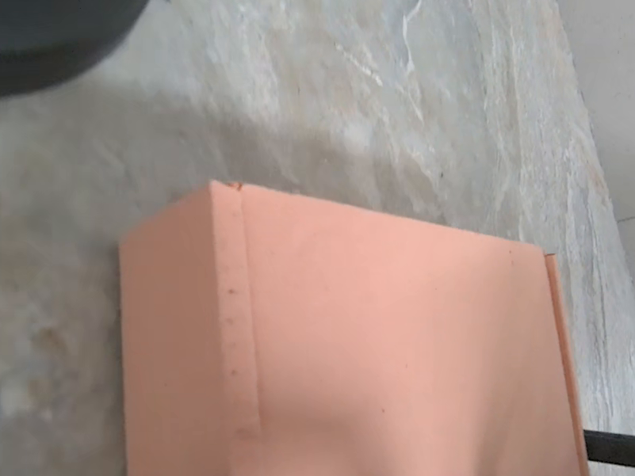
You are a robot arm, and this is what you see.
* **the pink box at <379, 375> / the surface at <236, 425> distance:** 3.8cm
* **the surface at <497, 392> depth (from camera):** 14.8cm
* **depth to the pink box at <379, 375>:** 11.5cm
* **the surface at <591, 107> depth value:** 46.9cm
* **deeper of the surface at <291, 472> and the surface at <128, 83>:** The surface at <128, 83>
